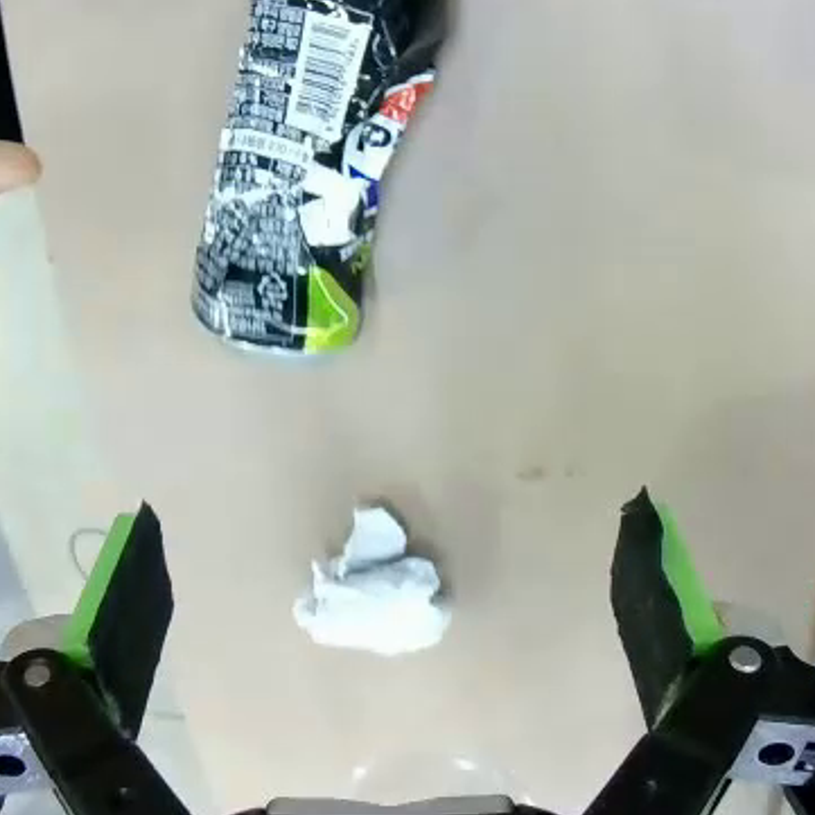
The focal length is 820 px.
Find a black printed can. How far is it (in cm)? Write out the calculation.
Location: (305, 177)
Edges: (222, 134), (388, 168)
Size in the image = √((388 − 222)² + (168 − 134)²) = 169 px
Real size ≈ 4.7 cm
Depth = focal length × real size / size in the image = 820 × 4.7 / 169 = 22.8 cm
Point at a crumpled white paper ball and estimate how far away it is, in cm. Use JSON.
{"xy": [373, 588], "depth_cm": 26.1}
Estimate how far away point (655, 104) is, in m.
0.21
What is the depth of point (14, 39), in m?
0.27
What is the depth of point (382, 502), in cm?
28.0
